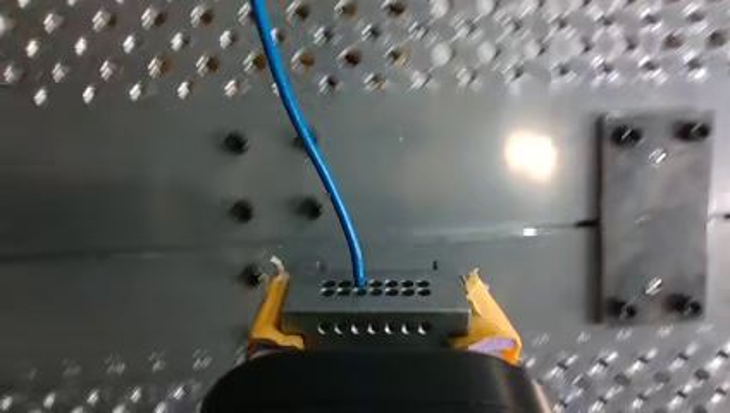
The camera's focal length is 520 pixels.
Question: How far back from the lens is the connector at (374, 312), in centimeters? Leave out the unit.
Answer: 11.2

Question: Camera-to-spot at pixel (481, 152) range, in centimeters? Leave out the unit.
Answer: 23.1

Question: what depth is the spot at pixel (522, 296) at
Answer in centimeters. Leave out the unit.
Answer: 24.3

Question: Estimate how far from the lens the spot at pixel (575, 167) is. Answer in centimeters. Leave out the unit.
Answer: 23.4

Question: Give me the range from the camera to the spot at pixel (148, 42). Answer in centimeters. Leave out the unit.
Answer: 21.7

